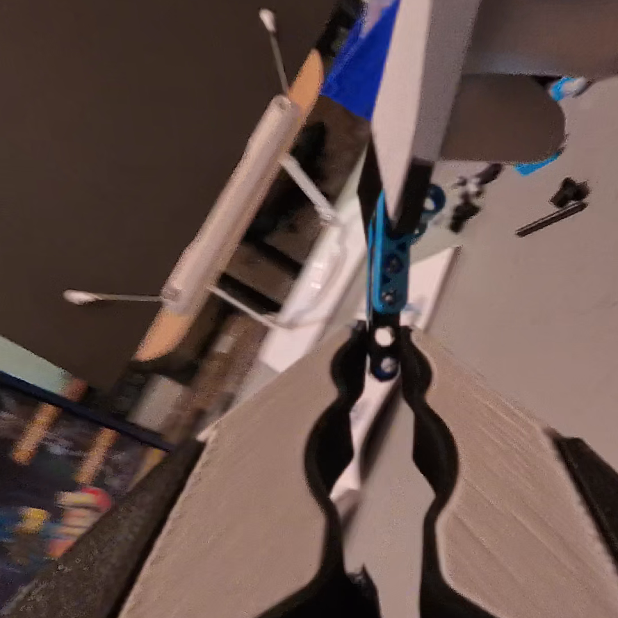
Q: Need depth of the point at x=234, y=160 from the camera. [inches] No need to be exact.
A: 21 in
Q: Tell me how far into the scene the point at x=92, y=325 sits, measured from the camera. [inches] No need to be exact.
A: 21 in
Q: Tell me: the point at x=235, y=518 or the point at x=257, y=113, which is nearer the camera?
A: the point at x=235, y=518
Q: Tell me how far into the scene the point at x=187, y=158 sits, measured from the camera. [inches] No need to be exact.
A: 21 in
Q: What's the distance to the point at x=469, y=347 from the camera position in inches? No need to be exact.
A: 12 in
